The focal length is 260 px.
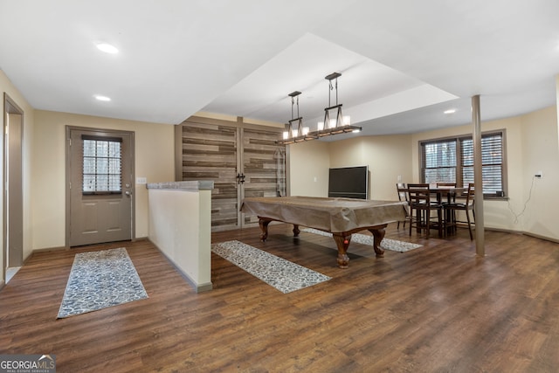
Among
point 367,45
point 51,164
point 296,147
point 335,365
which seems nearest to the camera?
point 335,365

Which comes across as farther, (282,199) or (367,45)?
(282,199)

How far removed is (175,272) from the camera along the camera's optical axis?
310 centimetres

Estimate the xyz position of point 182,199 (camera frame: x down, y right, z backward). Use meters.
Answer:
(0.15, -1.12, -2.98)

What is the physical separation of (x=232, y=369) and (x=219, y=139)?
4905 millimetres

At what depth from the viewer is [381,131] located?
248 inches

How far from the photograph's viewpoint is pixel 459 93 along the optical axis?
368cm

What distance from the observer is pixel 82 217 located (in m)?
4.40

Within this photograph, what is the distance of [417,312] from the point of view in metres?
2.10

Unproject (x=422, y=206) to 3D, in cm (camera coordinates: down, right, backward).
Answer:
(38, 272, -491)

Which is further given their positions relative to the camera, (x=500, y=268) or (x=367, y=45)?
(x=500, y=268)

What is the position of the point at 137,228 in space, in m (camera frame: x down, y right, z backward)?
(0.78, -2.66, -4.82)

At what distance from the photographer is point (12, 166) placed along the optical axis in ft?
10.9

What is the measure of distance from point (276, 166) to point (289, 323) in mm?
4958

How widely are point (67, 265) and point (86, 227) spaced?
3.92 feet

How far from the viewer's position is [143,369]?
4.82 ft

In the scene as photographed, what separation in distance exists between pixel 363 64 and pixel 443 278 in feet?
8.96

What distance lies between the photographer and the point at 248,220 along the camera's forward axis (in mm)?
6145

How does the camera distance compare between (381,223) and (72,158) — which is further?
(72,158)

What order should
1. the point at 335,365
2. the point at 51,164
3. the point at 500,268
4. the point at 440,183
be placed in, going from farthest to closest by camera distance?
the point at 440,183 → the point at 51,164 → the point at 500,268 → the point at 335,365

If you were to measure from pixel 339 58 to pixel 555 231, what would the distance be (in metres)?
4.82

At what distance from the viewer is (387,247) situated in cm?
408

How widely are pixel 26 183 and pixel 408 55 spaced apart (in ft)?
17.2
